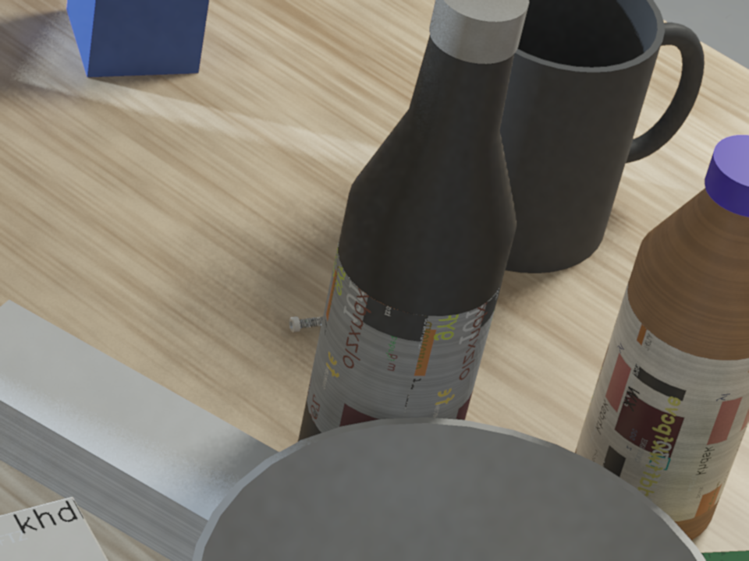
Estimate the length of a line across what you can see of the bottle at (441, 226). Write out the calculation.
Real size ≈ 5.9 cm
Edges: (345, 206), (512, 241)
Apparent size = √((512 − 345)² + (241 − 206)²) = 171 px
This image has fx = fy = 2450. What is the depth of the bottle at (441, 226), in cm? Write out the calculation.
Depth = focal length × real size / apparent size = 2450 × 5.9 / 171 = 84.5 cm
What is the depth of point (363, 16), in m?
1.18
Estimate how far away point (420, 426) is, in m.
0.88
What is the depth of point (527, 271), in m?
1.05
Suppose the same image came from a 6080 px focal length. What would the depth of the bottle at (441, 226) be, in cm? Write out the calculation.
Depth = focal length × real size / apparent size = 6080 × 5.9 / 171 = 209.8 cm
